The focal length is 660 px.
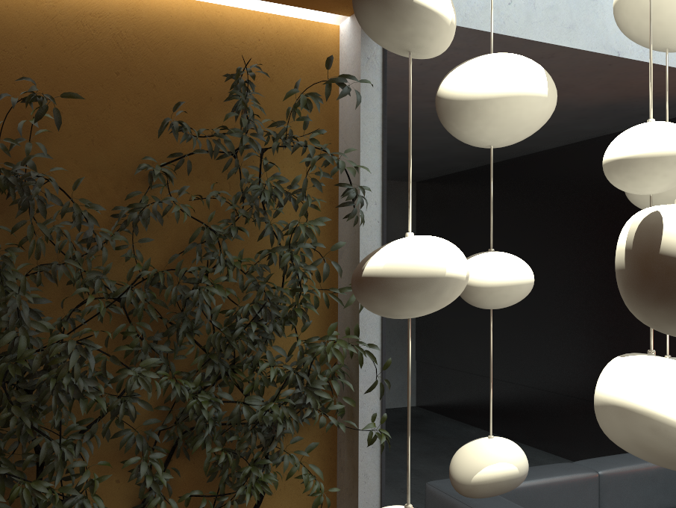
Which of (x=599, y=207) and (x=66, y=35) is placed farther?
(x=599, y=207)

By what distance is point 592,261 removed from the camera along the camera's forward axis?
6001mm

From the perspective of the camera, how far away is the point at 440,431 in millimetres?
7370

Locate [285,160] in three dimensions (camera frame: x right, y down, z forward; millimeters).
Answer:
(-257, -454, 3247)

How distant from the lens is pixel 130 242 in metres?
2.94

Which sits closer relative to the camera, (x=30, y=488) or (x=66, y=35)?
(x=30, y=488)

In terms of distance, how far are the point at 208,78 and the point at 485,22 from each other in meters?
1.46

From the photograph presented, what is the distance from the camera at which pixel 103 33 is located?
2.92 m

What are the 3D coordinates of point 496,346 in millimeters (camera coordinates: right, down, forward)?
(1746, 1015, 7255)

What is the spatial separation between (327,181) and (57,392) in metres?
1.61

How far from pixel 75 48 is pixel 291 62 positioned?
987 millimetres

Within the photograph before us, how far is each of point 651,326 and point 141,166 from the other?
9.05ft

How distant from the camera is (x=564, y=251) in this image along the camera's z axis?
20.8 ft

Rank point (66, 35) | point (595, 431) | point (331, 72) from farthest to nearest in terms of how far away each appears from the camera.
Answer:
point (595, 431)
point (331, 72)
point (66, 35)

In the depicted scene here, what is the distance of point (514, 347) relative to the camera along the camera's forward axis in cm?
698

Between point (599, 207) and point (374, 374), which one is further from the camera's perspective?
point (599, 207)

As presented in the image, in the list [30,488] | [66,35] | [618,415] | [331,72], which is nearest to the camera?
[618,415]

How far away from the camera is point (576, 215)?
20.4 ft

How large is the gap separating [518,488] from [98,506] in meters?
2.05

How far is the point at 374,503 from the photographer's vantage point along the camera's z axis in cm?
311

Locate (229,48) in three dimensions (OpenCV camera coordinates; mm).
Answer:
(-513, -968, 3151)

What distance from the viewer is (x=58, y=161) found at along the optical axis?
2835 millimetres

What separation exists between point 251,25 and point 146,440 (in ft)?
6.53
